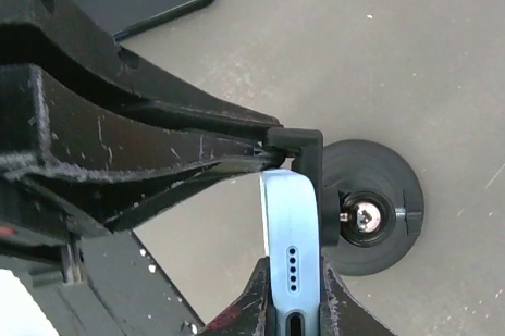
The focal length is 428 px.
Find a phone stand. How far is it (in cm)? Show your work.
Pixel: (387, 255)
Edge pixels: (371, 142), (377, 272)
Apparent span = √((377 − 371)² + (272 − 142)²) = 130 px
Physical span ≈ 10.9 cm
Distance = focal length × physical span / apparent span = 428 × 10.9 / 130 = 35.9 cm
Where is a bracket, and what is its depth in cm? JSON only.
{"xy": [299, 143], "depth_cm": 17.1}
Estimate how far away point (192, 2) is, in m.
0.374
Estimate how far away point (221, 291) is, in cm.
37.9
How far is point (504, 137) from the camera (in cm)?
34.9
